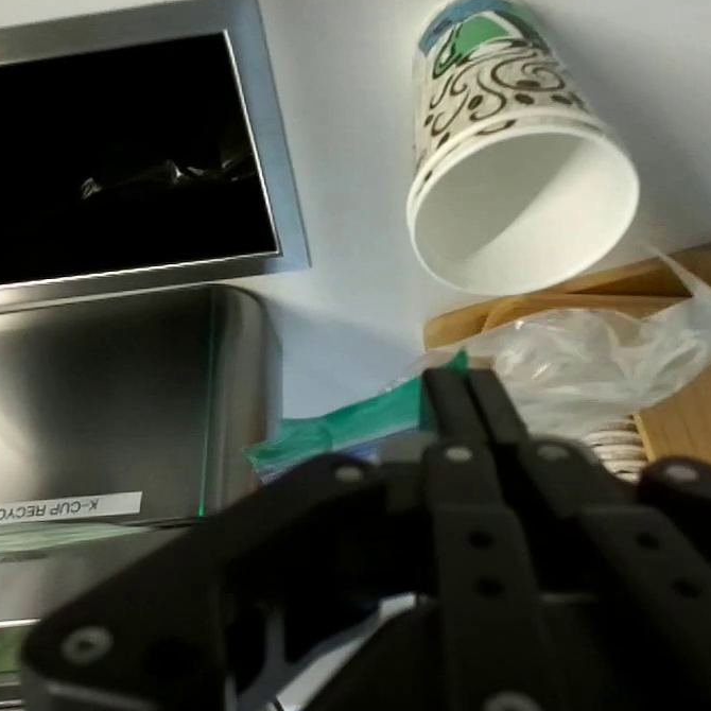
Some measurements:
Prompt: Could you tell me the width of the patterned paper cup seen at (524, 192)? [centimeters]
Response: Somewhere near 7.5 centimeters.

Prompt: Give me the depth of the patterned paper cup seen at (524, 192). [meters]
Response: Around 0.353 meters.

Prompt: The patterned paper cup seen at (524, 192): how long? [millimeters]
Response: I'd guess 124 millimeters.

